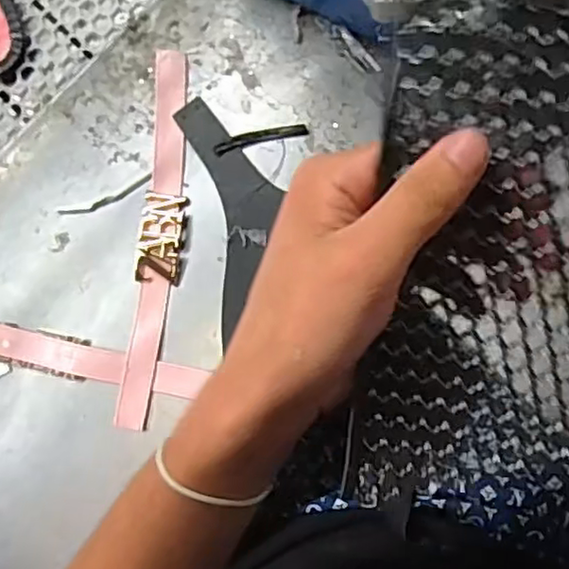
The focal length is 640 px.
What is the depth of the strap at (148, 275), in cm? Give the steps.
Edge pixels: (179, 50), (134, 431)
True size ≈ 25.7 cm
Apparent size = √((179 − 134)² + (431 − 50)²) = 384 px
Depth = focal length × true size / apparent size = 640 × 25.7 / 384 = 42.8 cm
